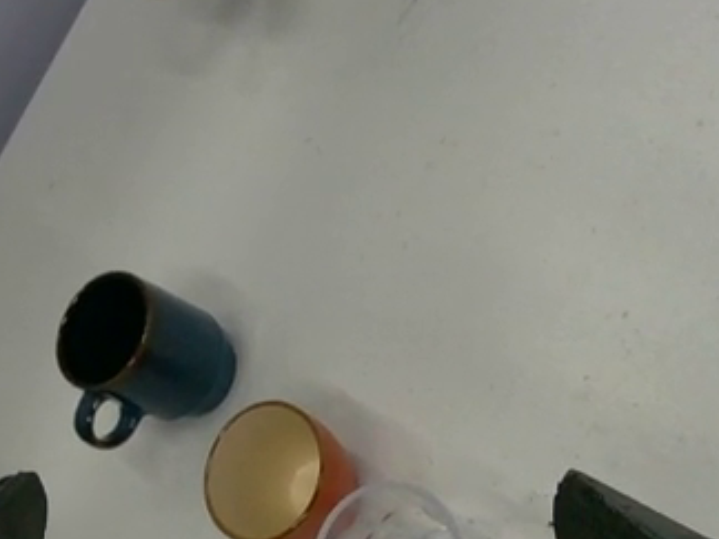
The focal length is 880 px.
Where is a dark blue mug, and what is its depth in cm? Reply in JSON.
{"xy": [143, 351], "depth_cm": 41.3}
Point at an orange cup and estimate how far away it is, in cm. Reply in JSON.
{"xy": [280, 473], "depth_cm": 38.1}
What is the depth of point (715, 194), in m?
0.365
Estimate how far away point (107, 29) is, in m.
0.645
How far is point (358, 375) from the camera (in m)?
0.436
